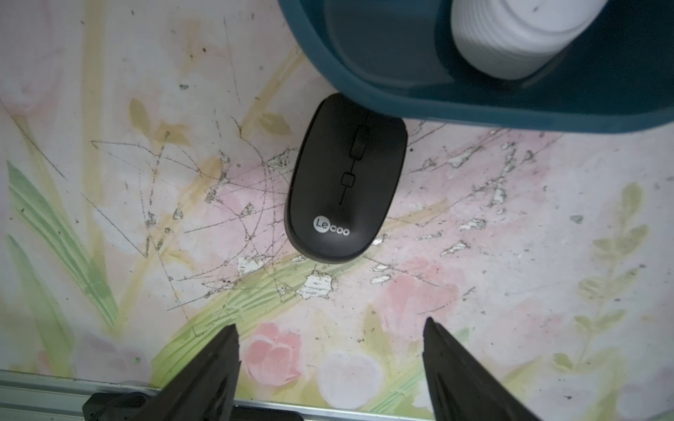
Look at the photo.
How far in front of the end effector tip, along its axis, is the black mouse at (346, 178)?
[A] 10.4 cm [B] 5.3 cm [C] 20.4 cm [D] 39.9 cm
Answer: B
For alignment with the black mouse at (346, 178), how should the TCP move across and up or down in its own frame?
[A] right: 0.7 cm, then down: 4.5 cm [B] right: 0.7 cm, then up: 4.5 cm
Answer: B
